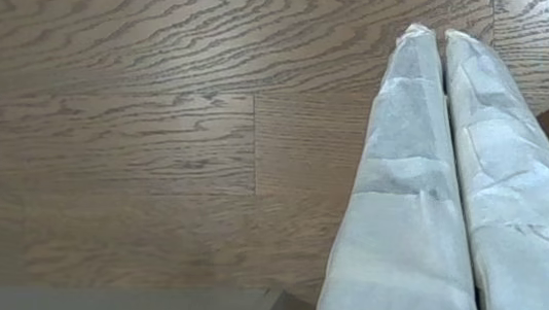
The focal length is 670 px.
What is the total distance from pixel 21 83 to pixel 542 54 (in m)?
0.68

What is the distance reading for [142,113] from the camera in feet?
2.94

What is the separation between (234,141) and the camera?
0.88 m

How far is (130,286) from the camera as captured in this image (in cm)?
91.6

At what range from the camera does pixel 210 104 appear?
88.0 centimetres

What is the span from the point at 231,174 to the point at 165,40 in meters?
0.19

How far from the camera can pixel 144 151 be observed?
2.956 ft

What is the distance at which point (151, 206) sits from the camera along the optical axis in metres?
0.90

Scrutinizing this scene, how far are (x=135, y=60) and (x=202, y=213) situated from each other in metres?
0.22

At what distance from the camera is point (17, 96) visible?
93.0 cm

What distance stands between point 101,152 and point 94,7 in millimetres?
190

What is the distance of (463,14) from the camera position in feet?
2.63

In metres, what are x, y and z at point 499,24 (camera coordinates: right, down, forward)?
(0.283, -0.163, 0.795)

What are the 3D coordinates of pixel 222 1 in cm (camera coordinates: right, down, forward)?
(-6.5, -19.9, 86.6)

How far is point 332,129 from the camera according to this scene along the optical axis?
0.85 meters

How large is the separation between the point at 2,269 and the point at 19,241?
0.04 m

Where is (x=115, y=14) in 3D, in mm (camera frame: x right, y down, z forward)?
(-204, -184, 896)

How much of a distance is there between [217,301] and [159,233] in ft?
0.41
